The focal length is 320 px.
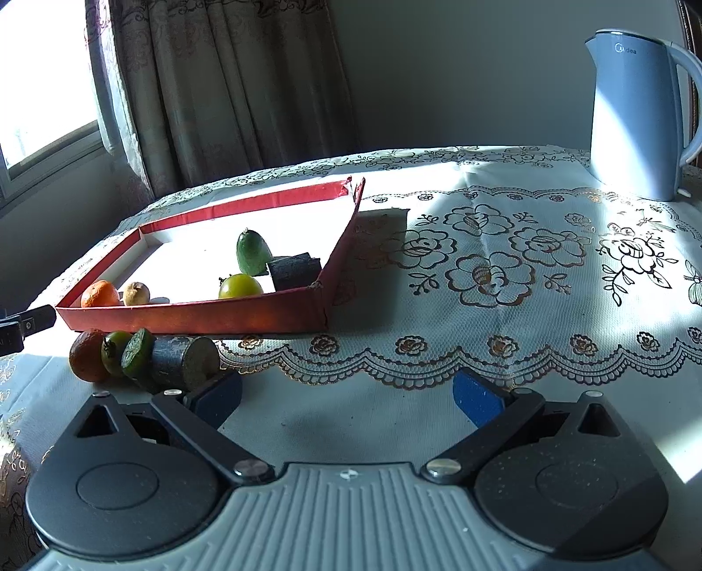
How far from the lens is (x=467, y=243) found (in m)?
0.26

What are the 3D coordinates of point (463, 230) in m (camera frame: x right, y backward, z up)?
(0.106, -0.283, 0.057)

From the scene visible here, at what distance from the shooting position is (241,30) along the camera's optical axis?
0.72 meters

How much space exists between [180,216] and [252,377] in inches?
11.87

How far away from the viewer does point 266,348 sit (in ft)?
0.68

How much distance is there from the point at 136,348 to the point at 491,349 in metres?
0.22

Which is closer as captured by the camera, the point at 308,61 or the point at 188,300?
the point at 188,300

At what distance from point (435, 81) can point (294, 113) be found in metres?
0.54

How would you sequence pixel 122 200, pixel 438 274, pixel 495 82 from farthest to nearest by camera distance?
pixel 495 82 > pixel 122 200 > pixel 438 274

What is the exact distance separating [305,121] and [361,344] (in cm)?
113.2

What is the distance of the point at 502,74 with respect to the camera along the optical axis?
87.6 centimetres

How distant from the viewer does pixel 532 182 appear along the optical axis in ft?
1.18

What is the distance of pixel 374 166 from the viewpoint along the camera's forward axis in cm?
50.1

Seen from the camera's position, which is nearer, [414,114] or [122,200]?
[122,200]

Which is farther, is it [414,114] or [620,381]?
[414,114]

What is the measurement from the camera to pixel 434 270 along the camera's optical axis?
0.794ft

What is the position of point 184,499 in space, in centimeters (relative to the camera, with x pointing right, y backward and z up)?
(-2.8, -4.4, -3.6)

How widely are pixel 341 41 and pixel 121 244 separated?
1.19m

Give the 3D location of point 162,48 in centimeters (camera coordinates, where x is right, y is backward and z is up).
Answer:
(-47.6, -56.5, 62.9)

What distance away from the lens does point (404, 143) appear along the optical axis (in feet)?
3.93

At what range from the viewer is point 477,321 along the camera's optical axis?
189mm

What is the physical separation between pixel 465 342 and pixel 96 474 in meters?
0.18

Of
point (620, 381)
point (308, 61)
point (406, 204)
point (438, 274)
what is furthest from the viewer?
point (308, 61)
